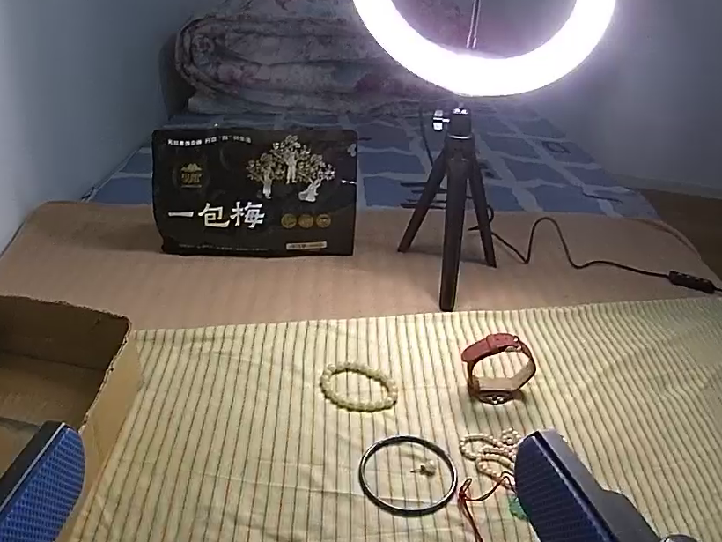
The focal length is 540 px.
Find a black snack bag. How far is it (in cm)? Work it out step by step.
Pixel: (226, 189)
Edge pixels: (152, 191), (356, 191)
Apparent size = 356 - 152 = 204 px
Actual size ~ 23.2 cm
Distance = focal length * actual size / apparent size = 540 * 23.2 / 204 = 61.4 cm
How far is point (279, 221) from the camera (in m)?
0.616
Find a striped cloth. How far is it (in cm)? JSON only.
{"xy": [226, 539], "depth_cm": 31.5}
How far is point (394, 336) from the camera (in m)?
0.496
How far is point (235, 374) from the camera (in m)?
0.455
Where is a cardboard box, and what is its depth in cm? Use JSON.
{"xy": [11, 364], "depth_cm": 43.5}
